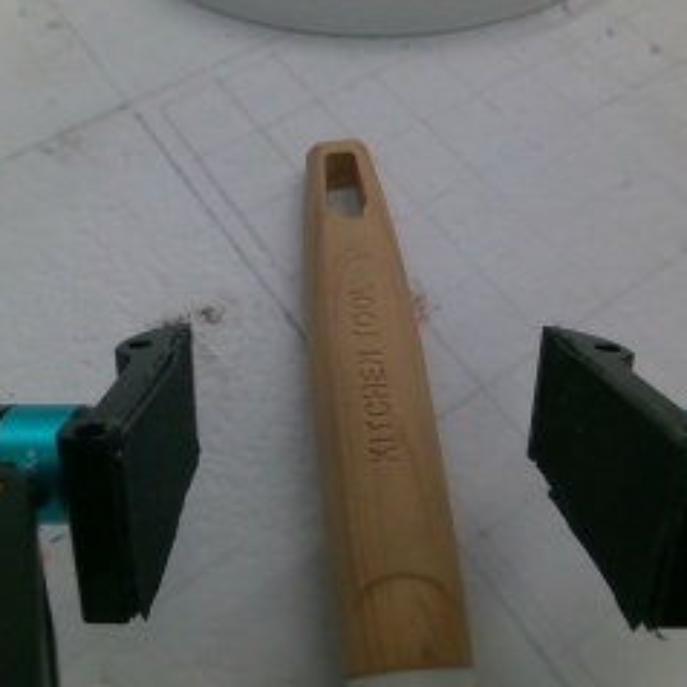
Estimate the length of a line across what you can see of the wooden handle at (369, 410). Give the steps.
True span ≈ 2.3 cm
Endpoints: (314, 418), (432, 403)
Apparent span = √((432 − 314)² + (418 − 403)²) = 119 px
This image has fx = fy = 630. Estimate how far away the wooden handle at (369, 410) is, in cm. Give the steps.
Depth = focal length × true span / apparent span = 630 × 2.3 / 119 = 12.2 cm
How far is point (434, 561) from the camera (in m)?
0.105
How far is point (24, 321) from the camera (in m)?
0.152
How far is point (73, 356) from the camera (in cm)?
14.7
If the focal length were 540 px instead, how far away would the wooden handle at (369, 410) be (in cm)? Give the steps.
Depth = focal length × true span / apparent span = 540 × 2.3 / 119 = 10.4 cm
